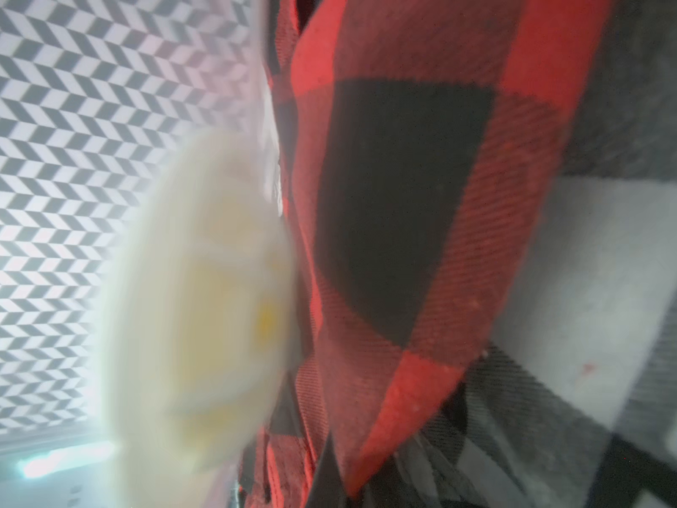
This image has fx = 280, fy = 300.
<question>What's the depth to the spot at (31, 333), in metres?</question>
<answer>0.477 m</answer>
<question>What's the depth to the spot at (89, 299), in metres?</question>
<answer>0.493 m</answer>
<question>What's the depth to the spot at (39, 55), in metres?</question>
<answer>0.352 m</answer>
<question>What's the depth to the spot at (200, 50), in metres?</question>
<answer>0.411 m</answer>
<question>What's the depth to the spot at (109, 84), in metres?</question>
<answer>0.390 m</answer>
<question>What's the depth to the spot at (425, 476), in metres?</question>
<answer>0.065 m</answer>
